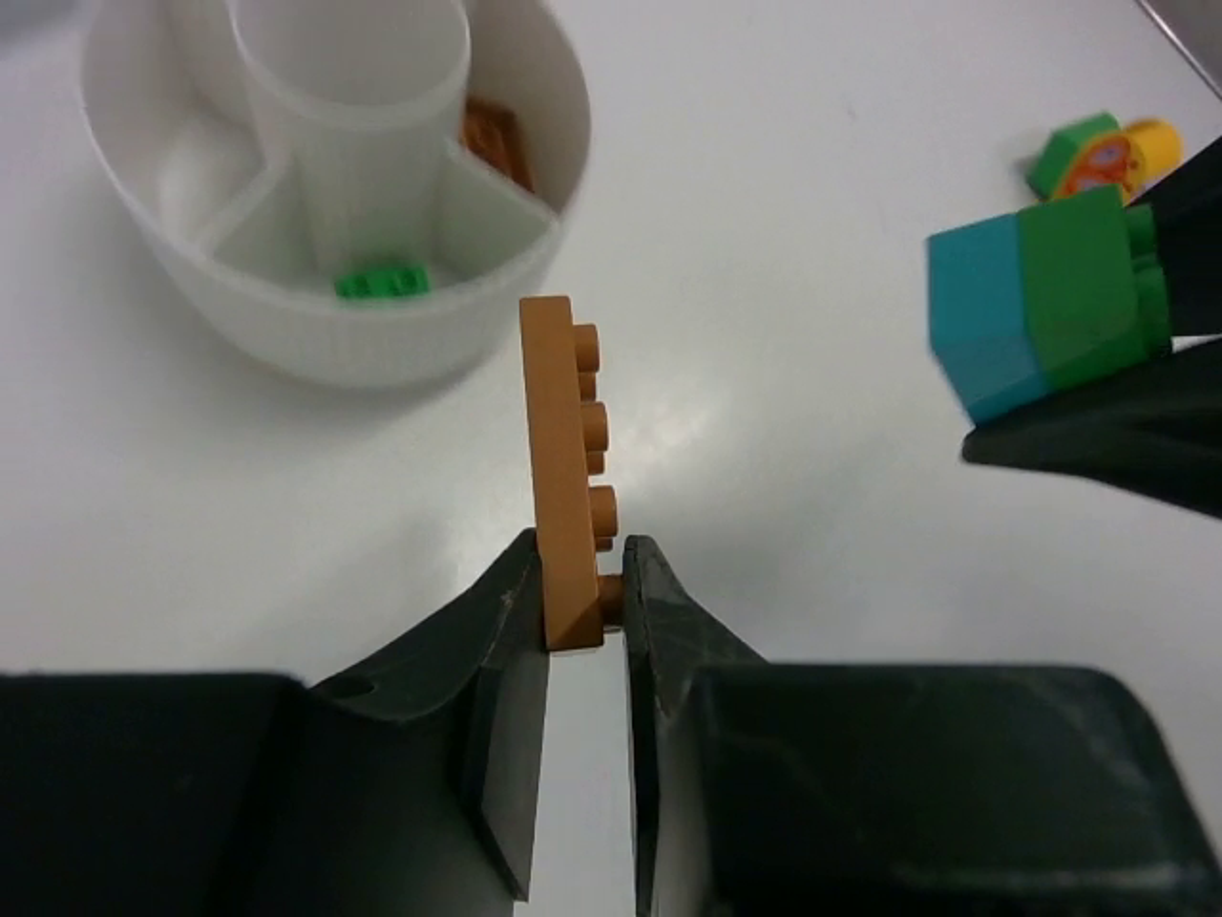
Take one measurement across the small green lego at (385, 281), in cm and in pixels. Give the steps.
True size ≈ 3.2 cm
Edge pixels: (334, 284), (428, 279)
Size in the image = √((428 − 334)² + (284 − 279)²) = 94 px
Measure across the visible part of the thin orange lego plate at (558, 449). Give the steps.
True size ≈ 6.5 cm
Edge pixels: (559, 297), (586, 645)
Size in the image = √((586 − 559)² + (645 − 297)²) = 349 px
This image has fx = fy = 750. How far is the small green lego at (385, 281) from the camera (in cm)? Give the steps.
Depth = focal length × true size / size in the image = 750 × 3.2 / 94 = 25.5 cm
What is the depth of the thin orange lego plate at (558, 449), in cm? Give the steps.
Depth = focal length × true size / size in the image = 750 × 6.5 / 349 = 14.0 cm
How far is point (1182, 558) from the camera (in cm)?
39.8
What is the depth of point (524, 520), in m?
0.303
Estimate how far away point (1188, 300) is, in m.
0.176
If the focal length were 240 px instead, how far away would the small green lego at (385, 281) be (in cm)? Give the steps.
Depth = focal length × true size / size in the image = 240 × 3.2 / 94 = 8.2 cm
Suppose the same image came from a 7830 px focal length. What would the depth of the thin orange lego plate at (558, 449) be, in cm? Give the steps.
Depth = focal length × true size / size in the image = 7830 × 6.5 / 349 = 145.8 cm
